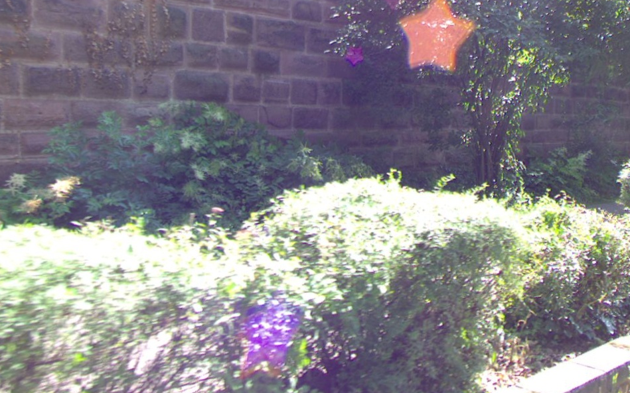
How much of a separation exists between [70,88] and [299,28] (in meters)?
3.89

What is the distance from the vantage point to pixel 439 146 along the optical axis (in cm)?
1113

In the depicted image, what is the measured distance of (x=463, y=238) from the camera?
755cm

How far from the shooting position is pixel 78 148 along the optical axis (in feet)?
25.5

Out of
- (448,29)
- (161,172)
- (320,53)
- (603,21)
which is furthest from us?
(320,53)

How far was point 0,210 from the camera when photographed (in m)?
6.37

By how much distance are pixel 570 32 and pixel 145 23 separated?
5.87 m

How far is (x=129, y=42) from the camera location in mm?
8468

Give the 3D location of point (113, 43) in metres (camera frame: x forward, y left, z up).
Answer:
(8.31, 2.59, 1.89)

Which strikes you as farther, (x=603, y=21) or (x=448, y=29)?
(x=603, y=21)

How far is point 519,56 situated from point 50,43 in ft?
25.1

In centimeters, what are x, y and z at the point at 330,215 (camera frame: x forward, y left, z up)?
(837, -20, -22)

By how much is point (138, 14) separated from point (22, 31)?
60.2 inches

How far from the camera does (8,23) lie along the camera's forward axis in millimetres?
7467

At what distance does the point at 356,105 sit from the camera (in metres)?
11.5

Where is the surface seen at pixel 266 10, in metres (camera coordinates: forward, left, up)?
(9.95, 0.75, 2.75)

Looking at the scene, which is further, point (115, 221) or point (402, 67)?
point (402, 67)

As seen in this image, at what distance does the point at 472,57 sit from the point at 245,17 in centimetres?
349

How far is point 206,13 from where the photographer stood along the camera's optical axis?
923cm

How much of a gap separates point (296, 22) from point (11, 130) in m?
4.62

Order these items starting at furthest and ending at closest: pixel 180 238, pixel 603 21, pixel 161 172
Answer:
1. pixel 603 21
2. pixel 161 172
3. pixel 180 238

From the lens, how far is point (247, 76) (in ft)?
32.1

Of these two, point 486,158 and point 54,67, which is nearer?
point 54,67
